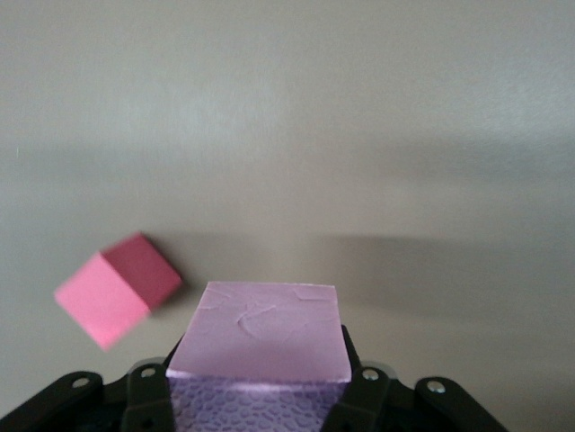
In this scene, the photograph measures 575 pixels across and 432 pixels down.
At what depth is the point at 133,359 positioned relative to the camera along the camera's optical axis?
0.356 metres

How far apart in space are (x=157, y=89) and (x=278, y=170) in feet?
0.396

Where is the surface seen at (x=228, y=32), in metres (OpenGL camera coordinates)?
(-0.048, 0.147, -0.272)

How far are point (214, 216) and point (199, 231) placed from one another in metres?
0.020

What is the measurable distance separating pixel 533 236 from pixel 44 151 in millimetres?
428

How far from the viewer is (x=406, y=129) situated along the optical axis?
0.273 m

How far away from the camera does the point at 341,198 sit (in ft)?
0.955

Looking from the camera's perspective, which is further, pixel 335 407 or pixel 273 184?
pixel 273 184

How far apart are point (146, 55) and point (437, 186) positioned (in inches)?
10.24

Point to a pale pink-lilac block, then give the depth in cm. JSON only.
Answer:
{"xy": [256, 328], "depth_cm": 13.4}

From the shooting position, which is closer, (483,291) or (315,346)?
(315,346)

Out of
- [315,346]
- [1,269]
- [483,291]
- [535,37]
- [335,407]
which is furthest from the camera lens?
[1,269]

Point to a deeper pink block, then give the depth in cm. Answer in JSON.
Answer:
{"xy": [116, 296], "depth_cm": 27.1}

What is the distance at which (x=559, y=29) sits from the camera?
245 millimetres

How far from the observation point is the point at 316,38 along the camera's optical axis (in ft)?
0.870

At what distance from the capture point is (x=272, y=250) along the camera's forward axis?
309 millimetres

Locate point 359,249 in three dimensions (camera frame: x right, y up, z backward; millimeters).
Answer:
(60, -26, -299)

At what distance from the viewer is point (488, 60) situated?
255 mm

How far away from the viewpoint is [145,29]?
27.8 centimetres
